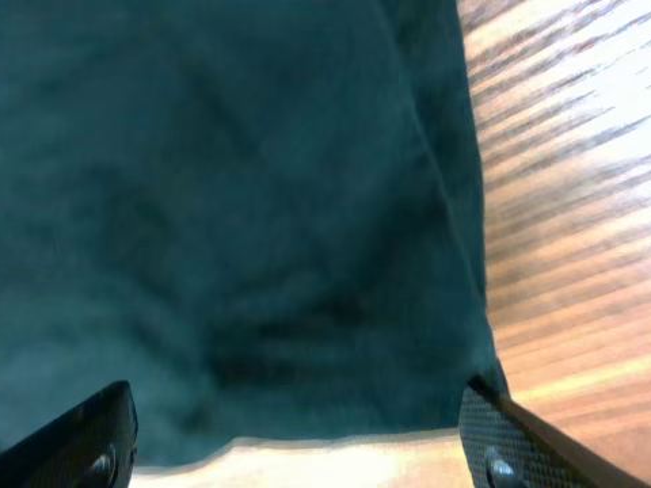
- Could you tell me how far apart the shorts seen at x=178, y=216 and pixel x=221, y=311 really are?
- 2.9cm
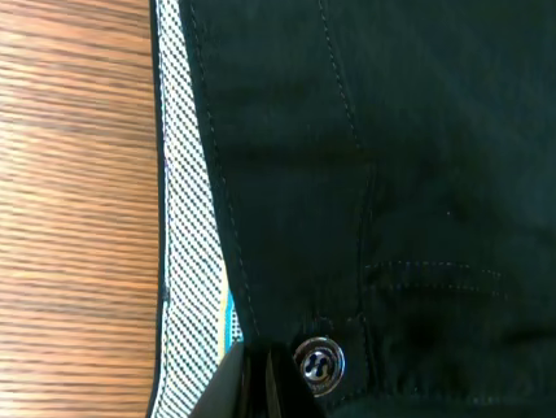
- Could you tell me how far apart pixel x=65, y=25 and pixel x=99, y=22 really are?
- 0.9cm
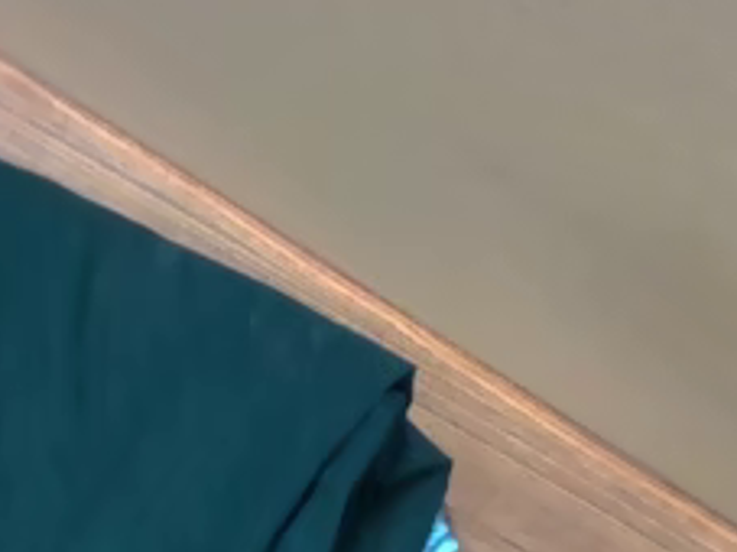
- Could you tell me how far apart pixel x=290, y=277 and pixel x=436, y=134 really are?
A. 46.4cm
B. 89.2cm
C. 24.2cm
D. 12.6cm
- D
